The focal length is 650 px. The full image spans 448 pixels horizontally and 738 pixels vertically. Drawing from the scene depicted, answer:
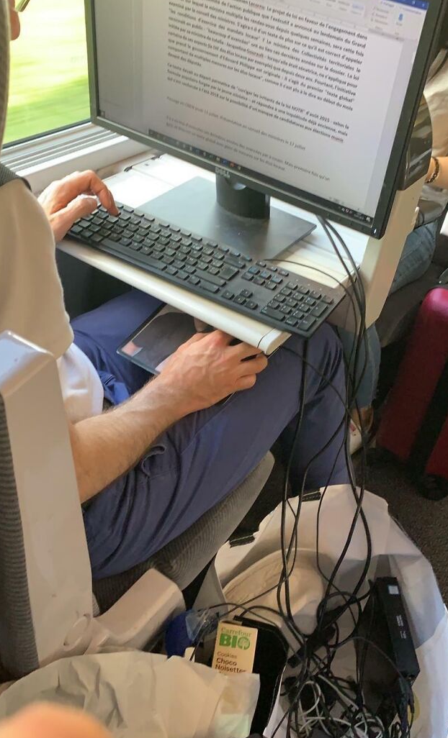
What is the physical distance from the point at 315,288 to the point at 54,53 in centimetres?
95

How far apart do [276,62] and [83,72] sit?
65 cm

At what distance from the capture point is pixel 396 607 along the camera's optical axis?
1.20 meters

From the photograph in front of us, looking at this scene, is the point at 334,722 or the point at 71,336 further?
the point at 334,722

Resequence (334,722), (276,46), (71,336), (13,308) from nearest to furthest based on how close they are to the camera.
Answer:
(13,308), (71,336), (276,46), (334,722)

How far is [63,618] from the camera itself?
2.37ft

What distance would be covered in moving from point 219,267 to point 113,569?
1.60 feet

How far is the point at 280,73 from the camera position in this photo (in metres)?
0.96

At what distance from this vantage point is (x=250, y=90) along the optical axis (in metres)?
1.01

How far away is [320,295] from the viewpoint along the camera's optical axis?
1012 mm

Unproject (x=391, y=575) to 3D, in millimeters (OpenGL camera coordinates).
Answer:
(322, -397, -1250)

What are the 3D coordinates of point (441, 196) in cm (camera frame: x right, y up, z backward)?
(56, 44, -166)

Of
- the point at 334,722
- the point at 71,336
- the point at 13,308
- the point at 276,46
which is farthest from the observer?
the point at 334,722

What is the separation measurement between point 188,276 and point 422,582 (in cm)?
71

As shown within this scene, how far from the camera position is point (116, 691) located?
2.41 feet

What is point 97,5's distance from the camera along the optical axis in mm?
1078

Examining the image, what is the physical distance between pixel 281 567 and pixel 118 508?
17.4 inches

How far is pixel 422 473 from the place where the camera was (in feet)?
5.17

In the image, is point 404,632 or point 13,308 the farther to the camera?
point 404,632

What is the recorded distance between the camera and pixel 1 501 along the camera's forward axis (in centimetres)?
55

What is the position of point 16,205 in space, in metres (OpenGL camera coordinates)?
(-0.19, 0.15, -0.61)

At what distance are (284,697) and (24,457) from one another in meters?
0.83

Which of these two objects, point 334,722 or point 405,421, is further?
point 405,421
